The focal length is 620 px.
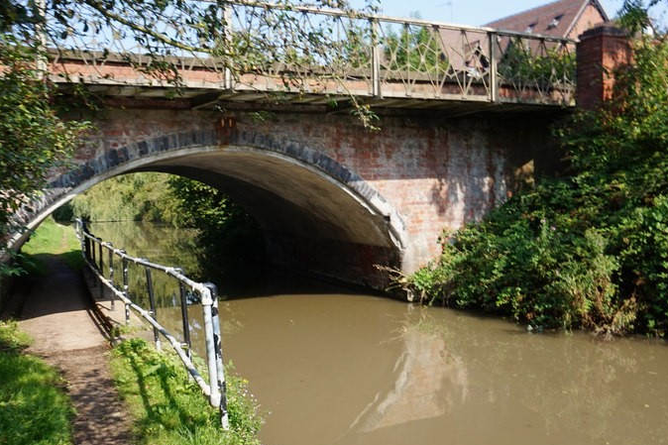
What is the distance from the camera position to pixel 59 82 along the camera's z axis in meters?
6.89

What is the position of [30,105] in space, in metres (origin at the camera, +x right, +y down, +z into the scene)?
(-2.57, -0.99, 5.06)

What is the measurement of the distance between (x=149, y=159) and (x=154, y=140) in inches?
10.8

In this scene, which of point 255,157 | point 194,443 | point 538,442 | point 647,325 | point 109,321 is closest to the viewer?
point 194,443

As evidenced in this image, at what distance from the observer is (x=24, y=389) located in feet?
14.6

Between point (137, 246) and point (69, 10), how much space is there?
59.4 feet

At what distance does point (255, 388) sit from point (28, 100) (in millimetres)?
3618

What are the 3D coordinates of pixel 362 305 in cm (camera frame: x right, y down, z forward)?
(48, 148, 1114)

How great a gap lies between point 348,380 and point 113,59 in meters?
4.66

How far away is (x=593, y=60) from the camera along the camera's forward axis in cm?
1059

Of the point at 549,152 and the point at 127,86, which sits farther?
the point at 549,152

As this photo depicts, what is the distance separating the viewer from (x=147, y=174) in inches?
1372

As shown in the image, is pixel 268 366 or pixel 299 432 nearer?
pixel 299 432

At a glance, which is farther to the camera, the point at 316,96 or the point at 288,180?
the point at 288,180

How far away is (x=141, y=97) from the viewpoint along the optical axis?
323 inches

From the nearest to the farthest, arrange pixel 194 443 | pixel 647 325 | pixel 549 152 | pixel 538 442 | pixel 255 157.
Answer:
pixel 194 443 → pixel 538 442 → pixel 647 325 → pixel 255 157 → pixel 549 152

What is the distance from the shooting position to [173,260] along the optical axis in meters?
17.2

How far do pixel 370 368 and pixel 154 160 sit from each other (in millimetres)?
4134

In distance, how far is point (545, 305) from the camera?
866 cm

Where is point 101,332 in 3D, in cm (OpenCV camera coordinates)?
(-266, 126, 690)

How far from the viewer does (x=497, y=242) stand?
1007cm

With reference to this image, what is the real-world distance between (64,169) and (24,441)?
4.69 metres

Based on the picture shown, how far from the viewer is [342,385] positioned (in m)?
6.77
